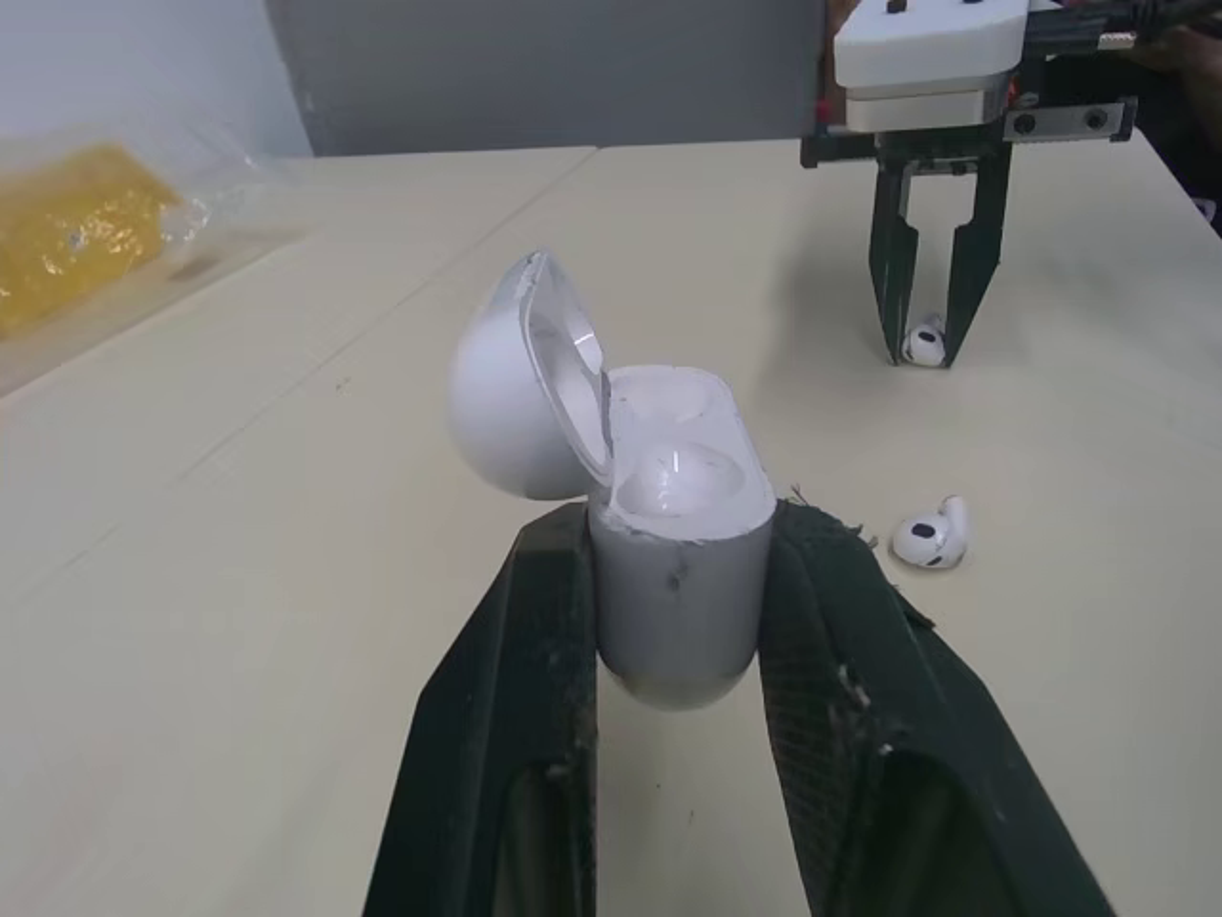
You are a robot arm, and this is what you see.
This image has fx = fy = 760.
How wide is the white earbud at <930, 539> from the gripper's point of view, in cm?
1.4 cm.
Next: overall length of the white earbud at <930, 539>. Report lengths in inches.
0.8 in.
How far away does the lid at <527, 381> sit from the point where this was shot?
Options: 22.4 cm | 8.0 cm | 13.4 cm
8.0 cm
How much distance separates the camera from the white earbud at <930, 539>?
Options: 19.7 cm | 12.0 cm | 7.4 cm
19.7 cm
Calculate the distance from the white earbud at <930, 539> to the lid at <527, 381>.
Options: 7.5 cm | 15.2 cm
15.2 cm
